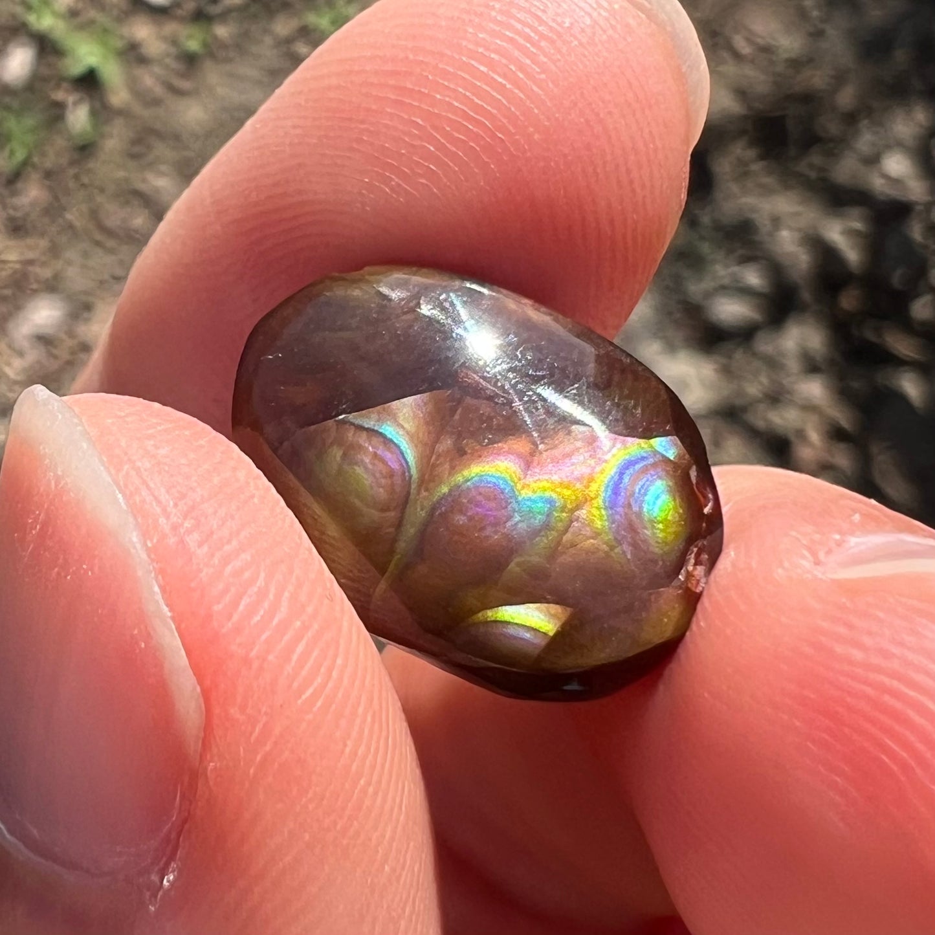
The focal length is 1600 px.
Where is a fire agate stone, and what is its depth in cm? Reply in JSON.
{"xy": [484, 477], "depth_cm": 5.9}
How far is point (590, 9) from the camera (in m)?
0.07
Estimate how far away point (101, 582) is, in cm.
5.5
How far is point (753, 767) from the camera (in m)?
0.06
